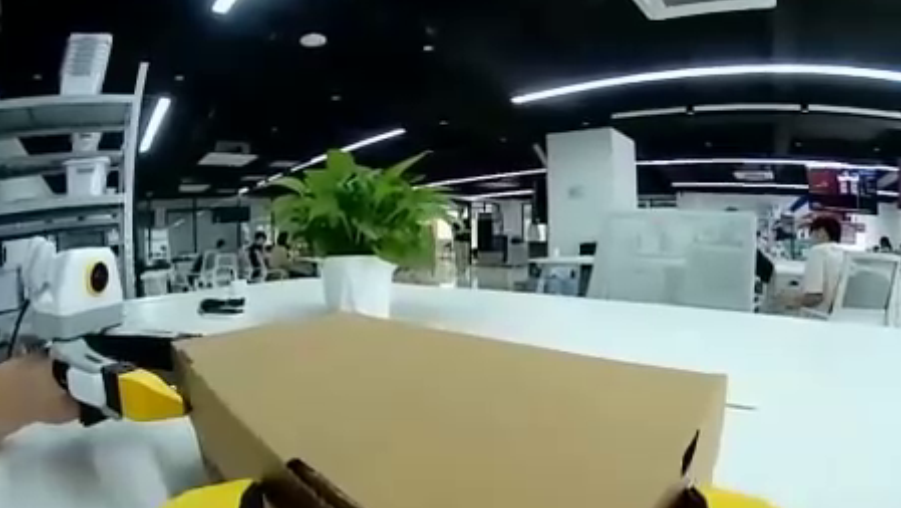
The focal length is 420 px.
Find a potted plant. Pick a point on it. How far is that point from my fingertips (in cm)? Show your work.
Where the fingertips would meet: pixel (491, 472), depth ≈ 12.8 cm
Potted plant: pixel (364, 217), depth ≈ 73.9 cm
Ahead = object depth - fingertip depth = 73.9 - 12.8 = 61.1 cm
Right of the fingertips ≈ -17.7 cm
Down from the fingertips ≈ -20.4 cm
Total distance = sqrt(ahead^2 + right^2 + down^2) = sqrt(61.1^2 + (-17.7)^2 + (-20.4)^2) = 66.8 cm
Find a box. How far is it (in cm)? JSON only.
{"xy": [474, 492], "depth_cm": 9.3}
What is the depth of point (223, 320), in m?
0.81
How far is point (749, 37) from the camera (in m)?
2.22
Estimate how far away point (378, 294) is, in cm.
82.4
